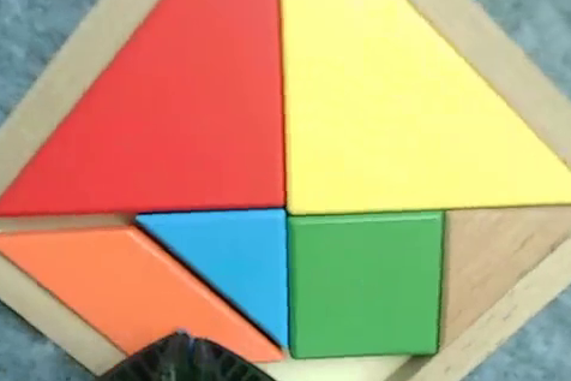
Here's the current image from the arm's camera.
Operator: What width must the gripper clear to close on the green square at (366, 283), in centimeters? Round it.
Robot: 3 centimeters
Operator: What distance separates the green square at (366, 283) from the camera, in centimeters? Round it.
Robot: 13 centimeters
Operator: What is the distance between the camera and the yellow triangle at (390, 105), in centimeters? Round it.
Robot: 12 centimeters
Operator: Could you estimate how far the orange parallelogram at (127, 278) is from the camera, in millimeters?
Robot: 128 millimeters
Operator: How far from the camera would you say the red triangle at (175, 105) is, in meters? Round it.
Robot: 0.12 meters
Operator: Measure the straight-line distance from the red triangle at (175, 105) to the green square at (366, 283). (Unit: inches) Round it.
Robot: 2 inches
